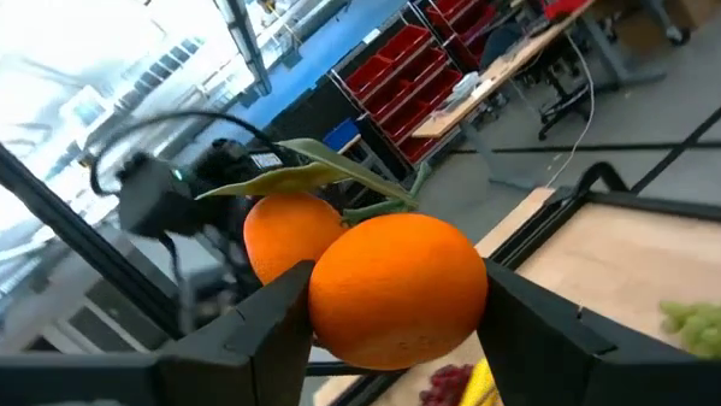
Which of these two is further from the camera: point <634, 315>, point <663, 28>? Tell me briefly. Point <663, 28> is the farther one.
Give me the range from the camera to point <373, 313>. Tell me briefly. Depth: 0.08 m.
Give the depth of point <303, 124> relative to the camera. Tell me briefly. Maybe 4.68 m.
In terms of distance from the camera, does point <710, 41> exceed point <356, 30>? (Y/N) N
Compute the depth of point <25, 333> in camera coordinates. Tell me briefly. It's about 4.47 m away.
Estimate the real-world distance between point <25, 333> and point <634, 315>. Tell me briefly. Around 6.02 m.
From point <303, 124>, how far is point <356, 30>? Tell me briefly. roughly 1.29 m
